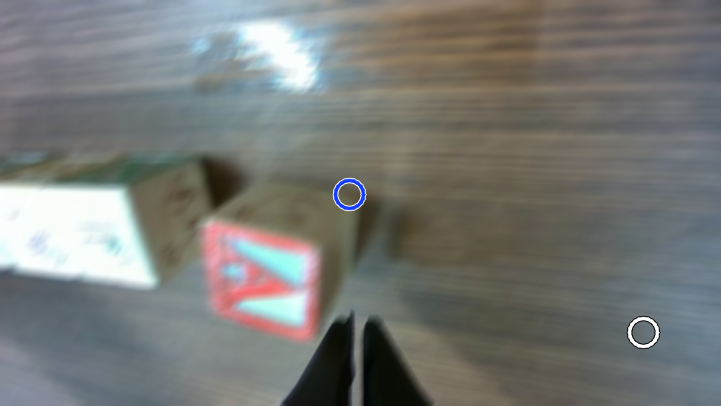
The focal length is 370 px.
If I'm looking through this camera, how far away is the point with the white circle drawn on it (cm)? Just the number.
9.8
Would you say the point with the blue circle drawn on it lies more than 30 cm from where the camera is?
Nope.
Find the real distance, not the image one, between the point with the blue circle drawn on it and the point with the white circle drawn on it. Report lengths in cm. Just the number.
8.8
